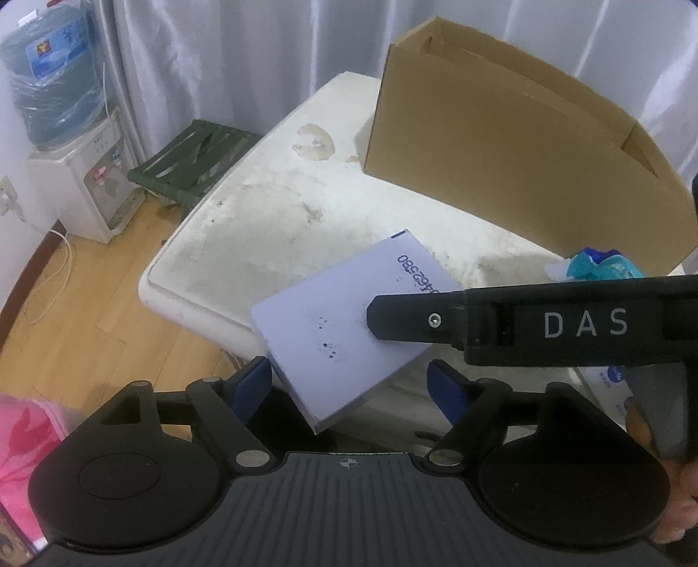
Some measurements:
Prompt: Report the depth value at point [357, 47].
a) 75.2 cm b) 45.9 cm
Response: b

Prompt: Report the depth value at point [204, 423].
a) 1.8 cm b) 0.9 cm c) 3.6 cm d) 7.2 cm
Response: d

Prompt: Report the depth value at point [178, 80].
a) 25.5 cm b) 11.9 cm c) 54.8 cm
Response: c

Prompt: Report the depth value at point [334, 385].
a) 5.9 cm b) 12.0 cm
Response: b

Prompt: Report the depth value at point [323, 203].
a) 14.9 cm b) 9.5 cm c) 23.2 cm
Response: c

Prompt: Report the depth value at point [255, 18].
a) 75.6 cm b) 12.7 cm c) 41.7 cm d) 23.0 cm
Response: c

